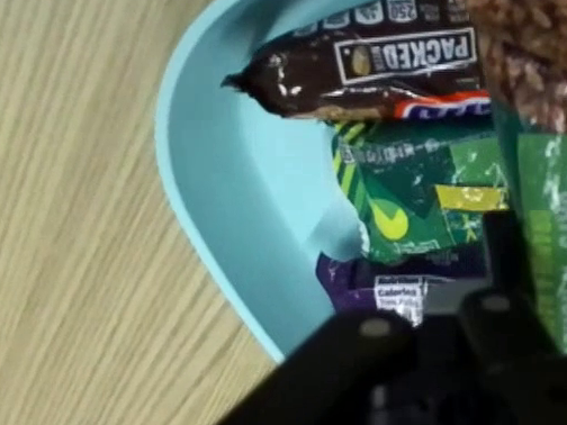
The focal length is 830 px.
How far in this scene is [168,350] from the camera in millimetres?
320

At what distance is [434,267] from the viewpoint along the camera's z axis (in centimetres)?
25.2

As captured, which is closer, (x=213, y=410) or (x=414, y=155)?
(x=414, y=155)

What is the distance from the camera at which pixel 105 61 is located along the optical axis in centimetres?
26.0

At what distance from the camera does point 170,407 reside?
0.336 m

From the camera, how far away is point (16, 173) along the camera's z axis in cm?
29.0

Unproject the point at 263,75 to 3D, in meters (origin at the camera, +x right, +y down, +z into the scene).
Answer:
(-0.005, -0.037, 0.227)

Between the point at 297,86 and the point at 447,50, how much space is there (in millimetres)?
42

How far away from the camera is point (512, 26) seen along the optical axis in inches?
5.43

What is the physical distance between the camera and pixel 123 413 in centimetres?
34.3

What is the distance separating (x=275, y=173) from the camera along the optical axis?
0.264m

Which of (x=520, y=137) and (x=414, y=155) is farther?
(x=414, y=155)

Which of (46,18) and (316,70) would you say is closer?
(316,70)

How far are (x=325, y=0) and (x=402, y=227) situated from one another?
0.226 ft

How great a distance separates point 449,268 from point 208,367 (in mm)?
111

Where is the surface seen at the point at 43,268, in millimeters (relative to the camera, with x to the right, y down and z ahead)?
(-81, 19, 310)

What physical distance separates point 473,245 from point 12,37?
14.9 centimetres
